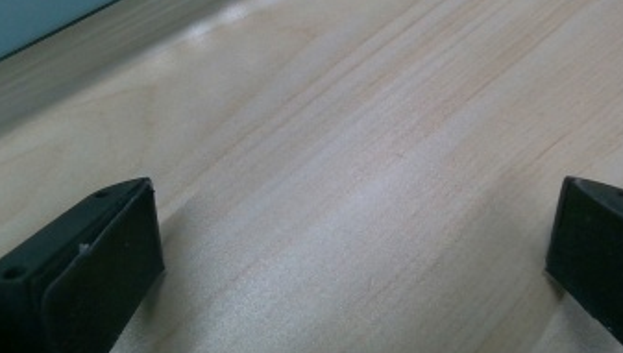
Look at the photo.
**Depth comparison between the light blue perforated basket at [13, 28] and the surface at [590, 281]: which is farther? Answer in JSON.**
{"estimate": "light blue perforated basket at [13, 28]"}

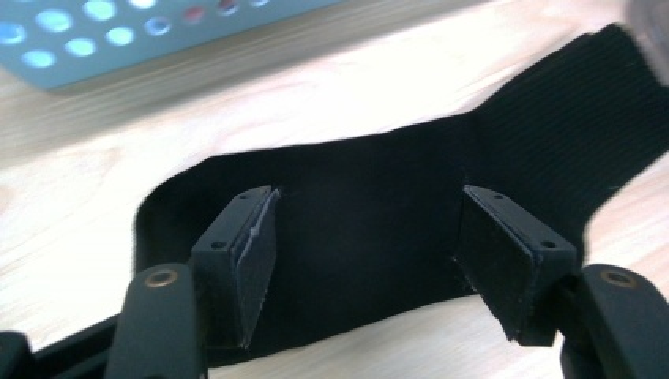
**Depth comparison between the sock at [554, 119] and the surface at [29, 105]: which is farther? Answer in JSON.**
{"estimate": "sock at [554, 119]"}

